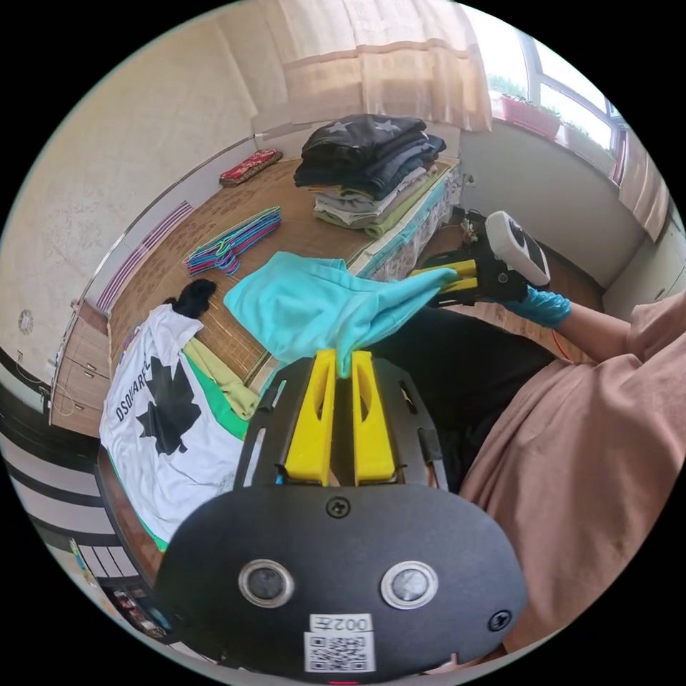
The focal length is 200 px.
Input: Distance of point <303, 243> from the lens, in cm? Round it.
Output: around 62 cm
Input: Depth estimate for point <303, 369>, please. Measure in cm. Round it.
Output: around 10 cm
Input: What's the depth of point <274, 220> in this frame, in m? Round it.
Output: around 0.66 m
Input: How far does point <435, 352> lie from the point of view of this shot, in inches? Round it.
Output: around 12 in
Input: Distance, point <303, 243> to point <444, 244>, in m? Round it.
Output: around 1.06 m
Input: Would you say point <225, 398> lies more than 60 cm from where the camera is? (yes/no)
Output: no
